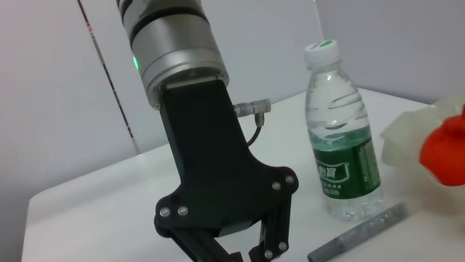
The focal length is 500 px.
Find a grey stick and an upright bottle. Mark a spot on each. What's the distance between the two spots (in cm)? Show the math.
Grey stick: at (356, 235), depth ≈ 46.0 cm
Upright bottle: at (339, 144), depth ≈ 46.9 cm
Difference in the image plane ≈ 8.4 cm
Depth difference = 46.9 − 46.0 = 0.9 cm
Total distance = √(difference in the image plane² + depth difference²) = √(8.4² + 0.9²) = 8.4 cm
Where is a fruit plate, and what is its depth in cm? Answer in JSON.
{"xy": [406, 136], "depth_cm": 54.9}
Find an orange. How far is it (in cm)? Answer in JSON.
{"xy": [464, 144], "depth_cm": 47.7}
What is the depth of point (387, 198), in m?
0.526
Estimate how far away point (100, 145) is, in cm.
87.7
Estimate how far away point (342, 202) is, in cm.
49.4
